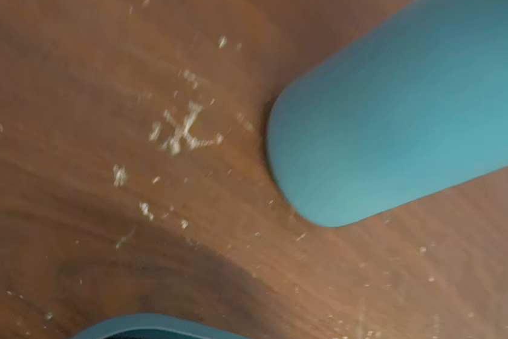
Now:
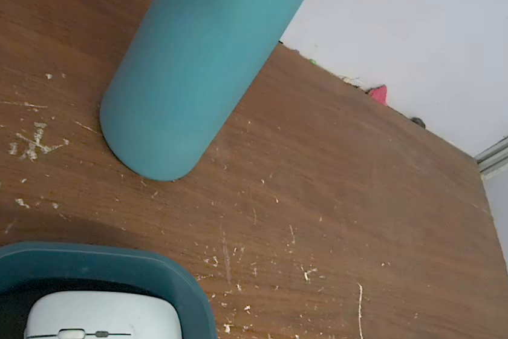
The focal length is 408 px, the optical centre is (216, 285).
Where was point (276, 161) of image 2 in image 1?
[444, 227]
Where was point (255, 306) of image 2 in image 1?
out of view
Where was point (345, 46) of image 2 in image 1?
out of view
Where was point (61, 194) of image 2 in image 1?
[195, 210]
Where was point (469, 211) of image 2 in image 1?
out of view
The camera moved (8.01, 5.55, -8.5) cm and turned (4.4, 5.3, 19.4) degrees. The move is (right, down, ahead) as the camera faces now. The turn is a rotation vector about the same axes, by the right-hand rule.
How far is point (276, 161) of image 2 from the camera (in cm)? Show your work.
Same point in image 1: (444, 227)
Lens distortion: small, but non-square pixels can throw off triangulation
Depth by eye ≈ 48.4 cm
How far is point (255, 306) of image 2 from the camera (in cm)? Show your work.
Same point in image 1: out of view, so can't triangulate
Depth by eye ≈ 40.1 cm
